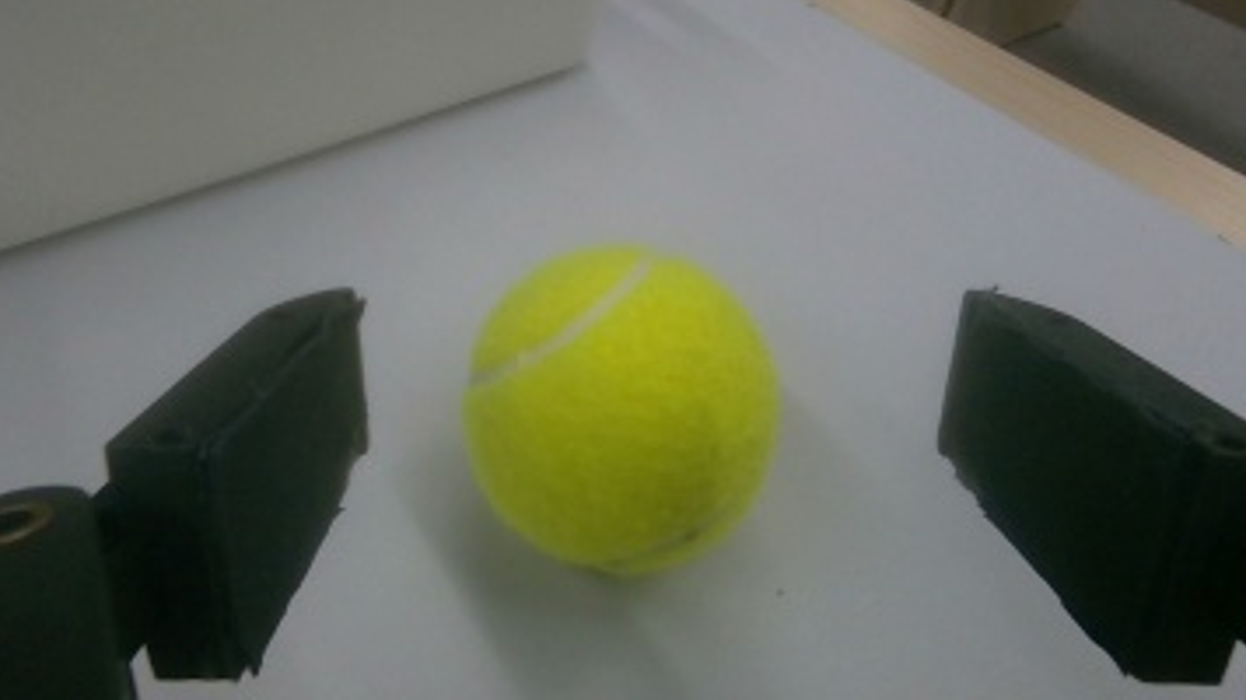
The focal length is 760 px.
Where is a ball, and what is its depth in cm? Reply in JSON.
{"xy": [624, 404], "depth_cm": 13.4}
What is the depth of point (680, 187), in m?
0.268
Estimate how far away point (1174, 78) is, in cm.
173.4
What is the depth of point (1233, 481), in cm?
6.4
